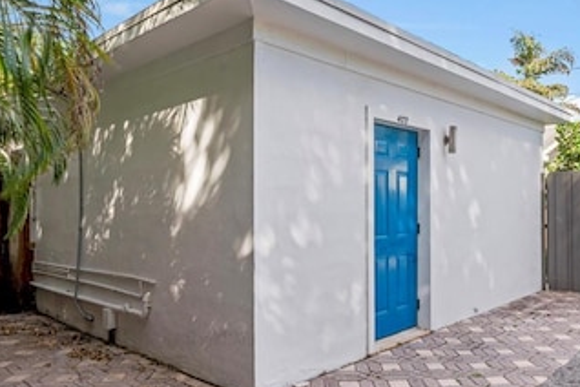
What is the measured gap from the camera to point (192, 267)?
4.33m

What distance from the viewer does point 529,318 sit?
5809 mm

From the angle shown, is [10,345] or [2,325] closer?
[10,345]

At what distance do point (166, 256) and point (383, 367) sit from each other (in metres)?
2.20

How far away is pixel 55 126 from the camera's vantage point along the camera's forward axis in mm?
3518

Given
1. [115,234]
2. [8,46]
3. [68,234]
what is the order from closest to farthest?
[8,46] < [115,234] < [68,234]

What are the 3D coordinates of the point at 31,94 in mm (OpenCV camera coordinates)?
(-1266, -476, 2705)

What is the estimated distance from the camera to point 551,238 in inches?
304

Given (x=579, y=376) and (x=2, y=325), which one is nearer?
(x=579, y=376)

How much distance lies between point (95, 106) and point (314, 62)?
173cm

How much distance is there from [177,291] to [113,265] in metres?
1.26

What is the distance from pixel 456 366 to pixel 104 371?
3133 millimetres

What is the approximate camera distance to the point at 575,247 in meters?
7.43

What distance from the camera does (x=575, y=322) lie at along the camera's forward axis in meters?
5.53

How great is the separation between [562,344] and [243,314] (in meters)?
3.31

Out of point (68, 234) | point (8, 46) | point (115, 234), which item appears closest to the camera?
point (8, 46)

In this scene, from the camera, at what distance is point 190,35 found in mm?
4295

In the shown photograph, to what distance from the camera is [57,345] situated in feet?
17.7

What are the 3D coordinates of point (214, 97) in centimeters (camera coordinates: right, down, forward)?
(-58, -75, 421)

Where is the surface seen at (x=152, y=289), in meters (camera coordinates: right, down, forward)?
(-1.27, 0.93, 4.78)

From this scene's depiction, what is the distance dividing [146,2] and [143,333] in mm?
2961

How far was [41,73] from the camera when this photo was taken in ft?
9.00

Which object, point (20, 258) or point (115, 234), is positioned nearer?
point (115, 234)
